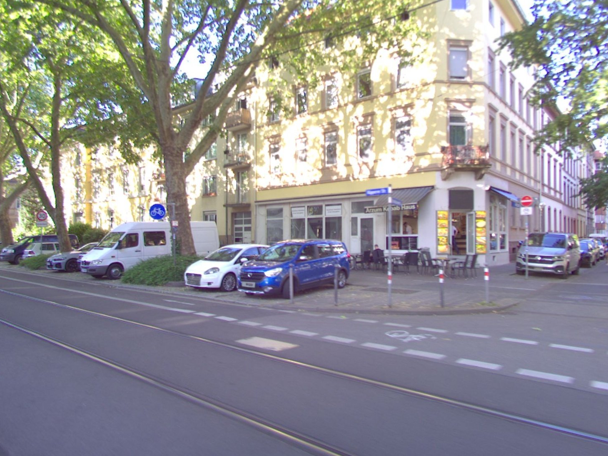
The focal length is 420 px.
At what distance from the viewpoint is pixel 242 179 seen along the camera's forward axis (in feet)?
102

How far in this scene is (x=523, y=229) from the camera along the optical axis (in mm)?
28420

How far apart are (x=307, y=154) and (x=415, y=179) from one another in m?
7.64

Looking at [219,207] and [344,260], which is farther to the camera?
[219,207]

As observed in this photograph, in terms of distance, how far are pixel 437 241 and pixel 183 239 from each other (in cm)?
1251

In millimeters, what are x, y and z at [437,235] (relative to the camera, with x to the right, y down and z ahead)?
(6730, 384, 21247)

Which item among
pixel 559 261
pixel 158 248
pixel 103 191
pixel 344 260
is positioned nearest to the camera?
pixel 344 260

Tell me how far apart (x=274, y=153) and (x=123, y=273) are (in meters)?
16.4

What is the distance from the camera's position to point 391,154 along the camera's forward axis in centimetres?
2296

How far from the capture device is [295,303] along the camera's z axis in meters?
12.0

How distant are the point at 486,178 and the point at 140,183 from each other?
31.4 metres

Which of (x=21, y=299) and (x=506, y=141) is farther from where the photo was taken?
(x=506, y=141)

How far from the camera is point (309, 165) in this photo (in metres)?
26.6

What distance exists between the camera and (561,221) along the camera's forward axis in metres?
40.7

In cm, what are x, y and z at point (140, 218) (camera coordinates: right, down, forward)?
(-1600, -94, 4006)

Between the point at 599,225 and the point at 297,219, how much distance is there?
62663 mm

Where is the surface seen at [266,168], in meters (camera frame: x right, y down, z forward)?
(-2.67, -4.02, 29.11)

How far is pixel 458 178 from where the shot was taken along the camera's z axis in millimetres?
21569

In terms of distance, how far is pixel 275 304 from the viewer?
11.7 meters

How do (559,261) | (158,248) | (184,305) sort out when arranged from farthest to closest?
(158,248), (559,261), (184,305)

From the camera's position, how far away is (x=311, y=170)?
86.9 feet

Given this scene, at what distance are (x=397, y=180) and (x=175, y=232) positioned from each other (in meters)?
12.1

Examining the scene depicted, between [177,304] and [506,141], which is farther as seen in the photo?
[506,141]
